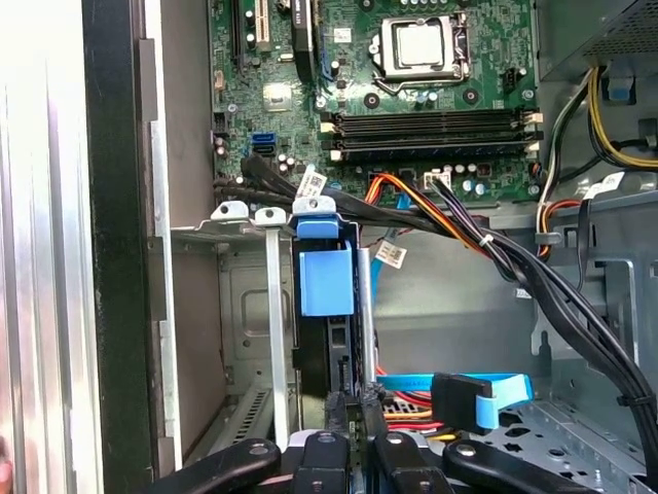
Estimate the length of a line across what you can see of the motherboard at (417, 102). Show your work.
True size ~ 24.4 cm
Opposite edges: (213, 102), (536, 102)
Size in pixels = 536 - 213 = 323 px
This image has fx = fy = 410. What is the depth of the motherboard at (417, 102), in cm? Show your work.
Depth = focal length * true size / size in pixels = 410 * 24.4 / 323 = 31.0 cm
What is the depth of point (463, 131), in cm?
29.9
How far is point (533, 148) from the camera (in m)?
0.28
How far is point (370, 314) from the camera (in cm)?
17.6
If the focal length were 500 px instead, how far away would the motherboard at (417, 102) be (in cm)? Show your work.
Depth = focal length * true size / size in pixels = 500 * 24.4 / 323 = 37.8 cm
